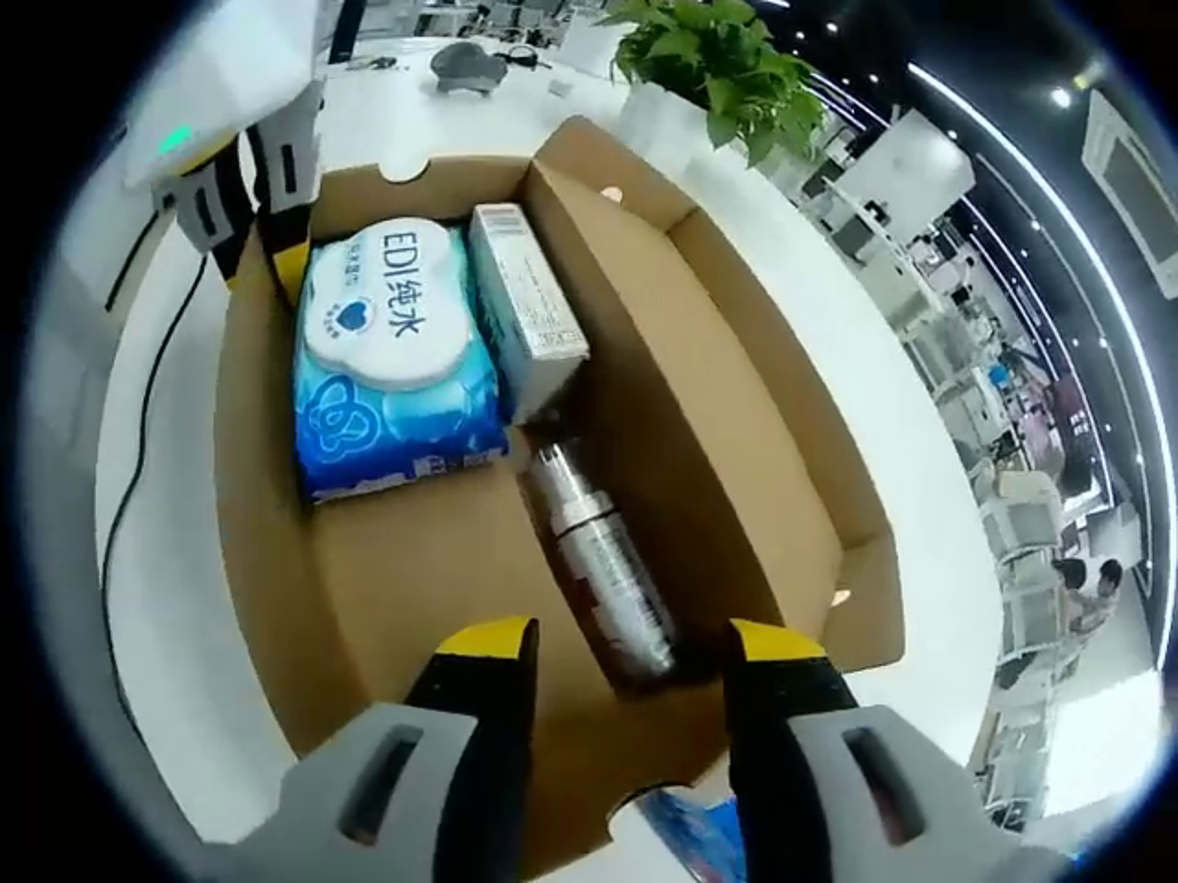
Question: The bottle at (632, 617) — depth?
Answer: The camera is 15.6 centimeters from the bottle at (632, 617).

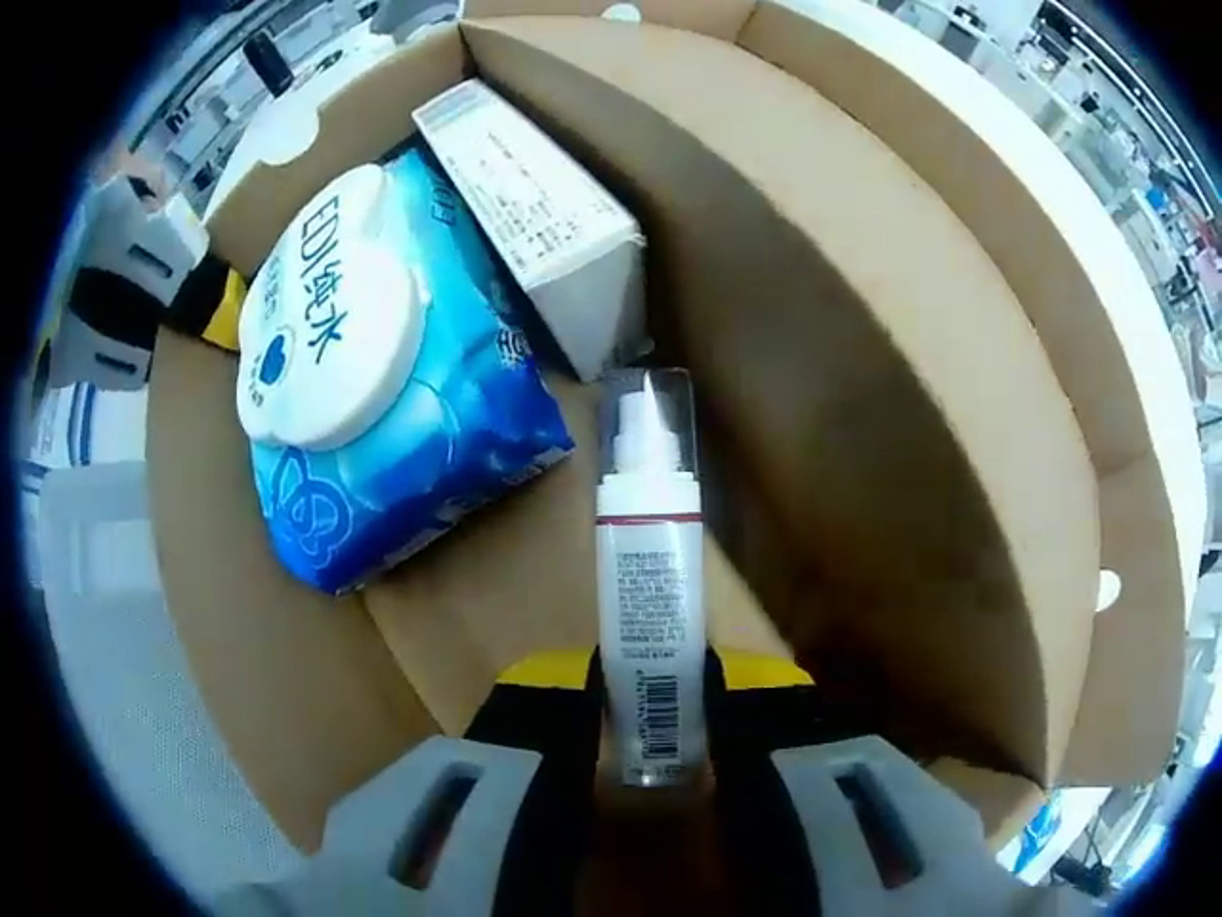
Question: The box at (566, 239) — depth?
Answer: The camera is 6.9 centimeters from the box at (566, 239).

